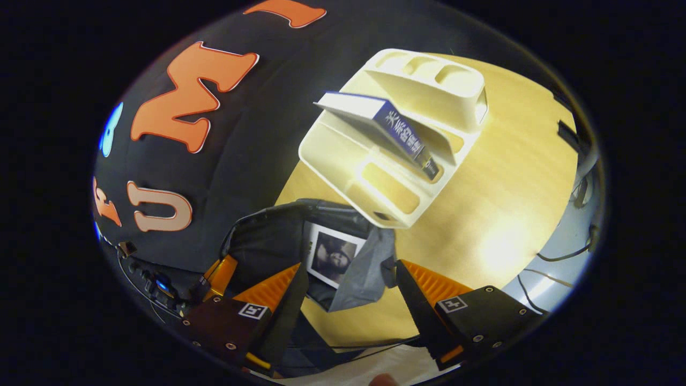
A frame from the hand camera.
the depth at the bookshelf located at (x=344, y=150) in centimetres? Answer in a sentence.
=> Relative to the camera, the bookshelf located at (x=344, y=150) sits at a depth of 38.2 cm.
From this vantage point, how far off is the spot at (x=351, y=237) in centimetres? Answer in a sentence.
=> The spot at (x=351, y=237) has a depth from the camera of 38.5 cm.
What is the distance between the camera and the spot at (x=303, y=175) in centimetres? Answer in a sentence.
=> The camera's distance to the spot at (x=303, y=175) comes out to 65.5 cm.
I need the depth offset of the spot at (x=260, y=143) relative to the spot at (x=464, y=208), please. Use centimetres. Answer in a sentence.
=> How much farther the spot at (x=260, y=143) is than the spot at (x=464, y=208) from the camera: 27.3 cm.
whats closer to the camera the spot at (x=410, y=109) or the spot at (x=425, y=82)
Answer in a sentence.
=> Of the spot at (x=410, y=109) and the spot at (x=425, y=82), the one in front from the camera's view is the spot at (x=425, y=82).
